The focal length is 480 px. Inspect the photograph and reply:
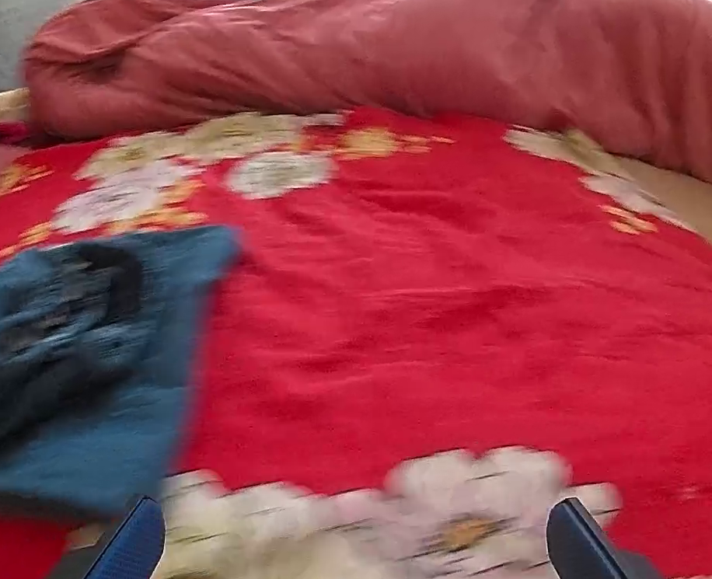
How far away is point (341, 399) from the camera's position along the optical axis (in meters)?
0.21

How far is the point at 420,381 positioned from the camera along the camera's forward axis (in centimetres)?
22.2

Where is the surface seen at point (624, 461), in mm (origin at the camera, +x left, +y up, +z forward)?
(-114, -68, 168)

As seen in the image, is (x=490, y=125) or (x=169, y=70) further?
(x=169, y=70)

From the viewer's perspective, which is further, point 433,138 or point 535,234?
point 433,138

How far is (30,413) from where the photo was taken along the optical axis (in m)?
0.18

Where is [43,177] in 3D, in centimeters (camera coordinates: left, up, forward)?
(45.8, 18.7, 58.8)

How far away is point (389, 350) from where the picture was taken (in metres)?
0.24

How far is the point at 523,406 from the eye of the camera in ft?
0.66

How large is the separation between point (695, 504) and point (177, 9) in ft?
3.27

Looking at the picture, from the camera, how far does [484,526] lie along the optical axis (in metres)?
0.15

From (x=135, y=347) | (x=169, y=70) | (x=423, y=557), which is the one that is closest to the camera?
(x=423, y=557)

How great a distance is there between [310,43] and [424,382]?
567 millimetres

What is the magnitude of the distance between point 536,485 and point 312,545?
8.9 centimetres

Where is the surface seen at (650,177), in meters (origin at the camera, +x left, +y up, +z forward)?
(-0.365, 0.156, 0.507)

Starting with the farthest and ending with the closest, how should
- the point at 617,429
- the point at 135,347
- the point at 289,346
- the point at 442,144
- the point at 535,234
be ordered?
the point at 442,144, the point at 535,234, the point at 289,346, the point at 135,347, the point at 617,429

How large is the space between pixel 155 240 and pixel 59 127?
0.62 m

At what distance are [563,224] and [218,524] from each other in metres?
0.33

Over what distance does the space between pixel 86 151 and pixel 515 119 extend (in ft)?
2.02

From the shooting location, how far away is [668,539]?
0.435 ft

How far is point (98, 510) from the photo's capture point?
141 millimetres

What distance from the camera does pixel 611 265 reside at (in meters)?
0.30

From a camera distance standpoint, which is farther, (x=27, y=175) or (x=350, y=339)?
(x=27, y=175)
